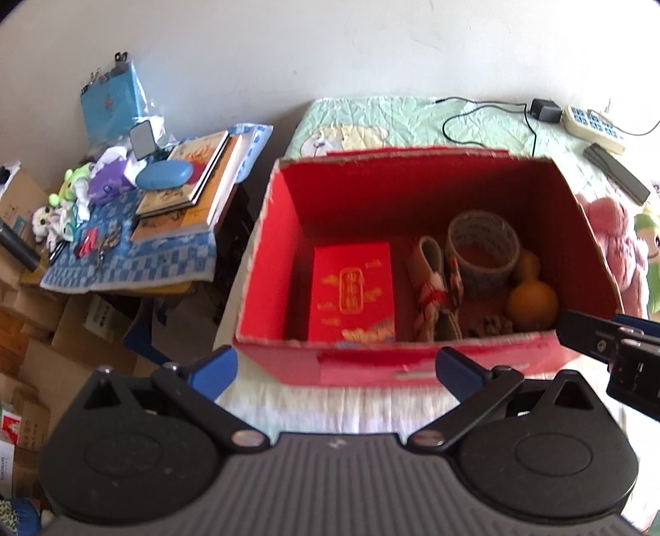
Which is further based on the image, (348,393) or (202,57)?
(202,57)

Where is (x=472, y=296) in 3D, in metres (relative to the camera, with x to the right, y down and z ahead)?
(0.116, 0.018, 0.256)

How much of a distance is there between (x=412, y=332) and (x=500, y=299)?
0.092 meters

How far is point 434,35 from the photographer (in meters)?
0.371

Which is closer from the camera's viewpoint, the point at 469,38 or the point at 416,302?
the point at 416,302

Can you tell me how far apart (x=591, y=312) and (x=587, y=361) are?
83 mm

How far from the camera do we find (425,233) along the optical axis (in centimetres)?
29.6

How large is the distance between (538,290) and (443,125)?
29.2 centimetres

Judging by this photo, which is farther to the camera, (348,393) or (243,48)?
(243,48)

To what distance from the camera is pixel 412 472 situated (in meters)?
0.052

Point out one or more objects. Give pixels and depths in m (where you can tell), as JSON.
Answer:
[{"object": "orange gourd", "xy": [531, 297], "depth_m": 0.222}, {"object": "blue case", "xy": [165, 173]}, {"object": "red-and-white trinket", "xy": [432, 289], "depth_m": 0.232}]

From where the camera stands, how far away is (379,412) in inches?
8.87

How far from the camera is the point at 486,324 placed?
9.12 inches

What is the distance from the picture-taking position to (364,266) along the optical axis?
0.243 meters

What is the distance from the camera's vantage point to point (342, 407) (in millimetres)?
231

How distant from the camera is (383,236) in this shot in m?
0.298

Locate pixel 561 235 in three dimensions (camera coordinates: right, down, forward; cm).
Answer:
(18.8, -3.5, 21.4)

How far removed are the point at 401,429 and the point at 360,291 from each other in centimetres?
11.4
